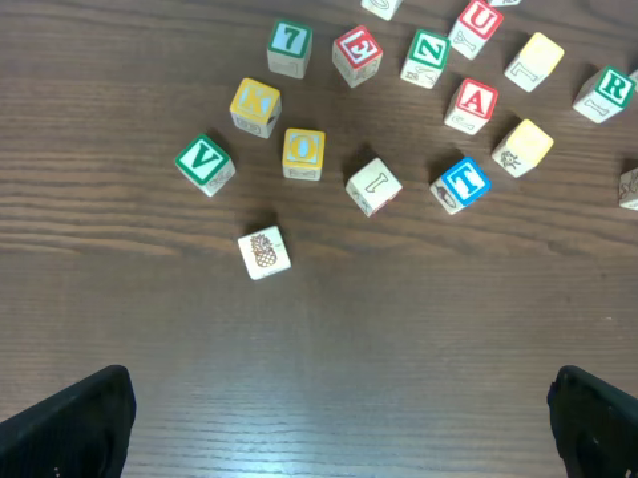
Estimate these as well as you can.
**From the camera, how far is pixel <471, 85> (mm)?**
Its depth is about 342 mm.

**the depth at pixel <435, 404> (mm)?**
Its depth is about 330 mm.

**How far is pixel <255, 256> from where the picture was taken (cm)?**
Somewhere near 31 cm.

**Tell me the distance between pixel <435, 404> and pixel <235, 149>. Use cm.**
About 26 cm, straight-line.

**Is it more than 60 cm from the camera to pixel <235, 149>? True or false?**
false

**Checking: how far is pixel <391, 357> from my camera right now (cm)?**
Roughly 33 cm from the viewpoint.

